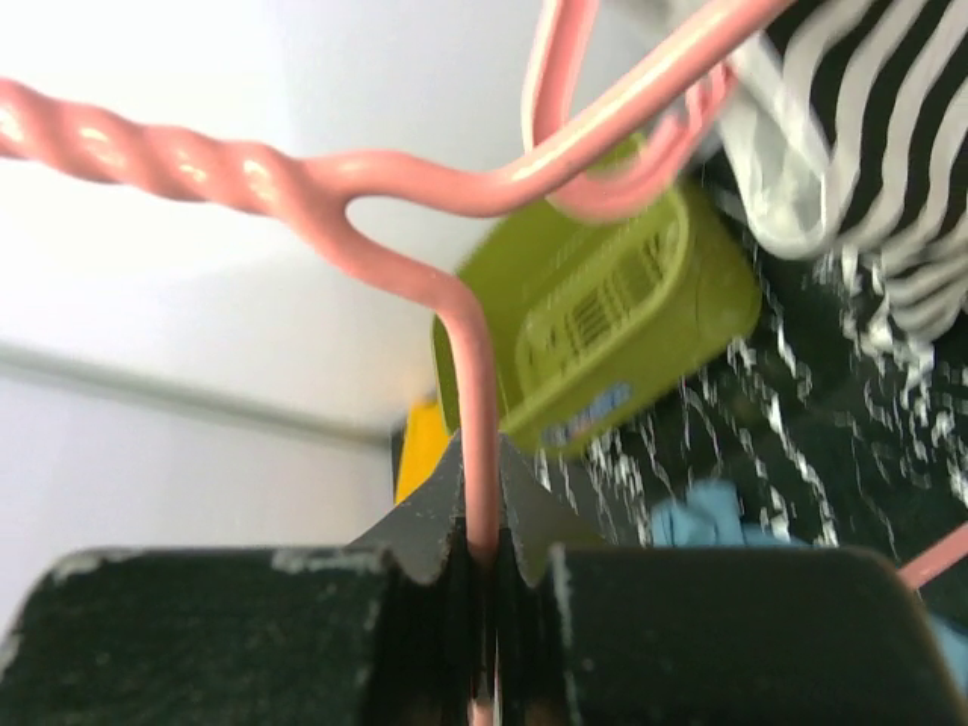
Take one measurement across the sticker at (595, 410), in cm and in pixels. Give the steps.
Real span ≈ 12.0 cm
Opposite edges: (546, 444), (631, 387)
Span in pixels = √((631 − 546)² + (444 − 387)²) = 102 px
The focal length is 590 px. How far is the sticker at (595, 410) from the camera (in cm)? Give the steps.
Depth = focal length × real span ÷ span in pixels = 590 × 12.0 ÷ 102 = 69.4 cm
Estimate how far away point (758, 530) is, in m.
0.558
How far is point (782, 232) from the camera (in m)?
0.262
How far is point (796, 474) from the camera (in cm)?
54.4
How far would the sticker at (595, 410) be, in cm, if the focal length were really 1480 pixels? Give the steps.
Depth = focal length × real span ÷ span in pixels = 1480 × 12.0 ÷ 102 = 174.1 cm
